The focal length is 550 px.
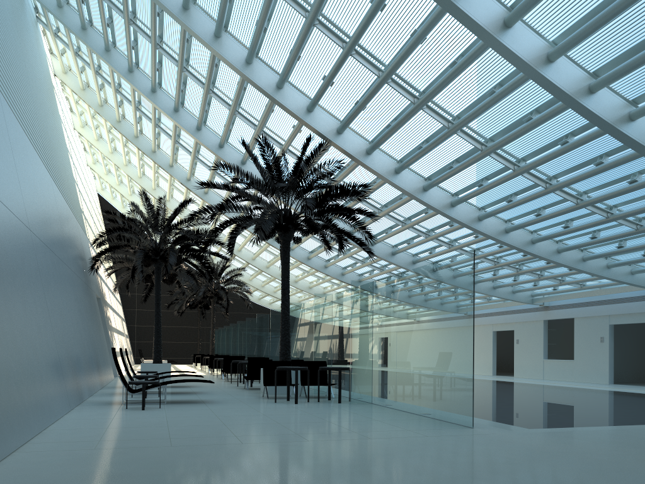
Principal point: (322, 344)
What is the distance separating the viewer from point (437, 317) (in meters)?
9.18

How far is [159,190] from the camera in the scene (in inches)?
1216

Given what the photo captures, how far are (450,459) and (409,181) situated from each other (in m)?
11.2

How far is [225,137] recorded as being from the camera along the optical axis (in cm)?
1885

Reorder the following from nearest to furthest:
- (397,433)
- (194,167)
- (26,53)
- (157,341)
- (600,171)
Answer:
(397,433)
(600,171)
(26,53)
(157,341)
(194,167)

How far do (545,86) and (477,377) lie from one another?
58.4 feet

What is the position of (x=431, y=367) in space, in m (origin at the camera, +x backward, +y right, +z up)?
(-9.37, 1.85, -0.40)

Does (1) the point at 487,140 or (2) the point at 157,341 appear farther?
(2) the point at 157,341

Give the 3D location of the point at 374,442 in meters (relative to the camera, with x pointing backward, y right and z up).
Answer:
(-6.78, 0.64, -1.21)

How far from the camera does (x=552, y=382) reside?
21.5 meters

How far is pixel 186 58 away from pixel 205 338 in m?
29.1

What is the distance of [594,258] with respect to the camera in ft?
54.4

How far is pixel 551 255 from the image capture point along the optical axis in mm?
16689

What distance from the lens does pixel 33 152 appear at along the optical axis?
12280 millimetres

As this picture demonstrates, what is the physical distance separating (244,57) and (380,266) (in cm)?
1286

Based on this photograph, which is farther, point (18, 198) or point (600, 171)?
point (600, 171)

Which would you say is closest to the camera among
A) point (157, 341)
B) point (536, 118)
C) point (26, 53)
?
point (536, 118)

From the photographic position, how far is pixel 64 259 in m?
13.6

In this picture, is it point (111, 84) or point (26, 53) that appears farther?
point (111, 84)

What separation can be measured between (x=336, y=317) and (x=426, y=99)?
554cm

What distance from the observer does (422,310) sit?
9706mm

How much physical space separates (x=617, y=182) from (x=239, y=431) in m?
10.5

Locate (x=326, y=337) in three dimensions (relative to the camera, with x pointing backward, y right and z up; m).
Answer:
(-14.57, 0.11, 0.18)
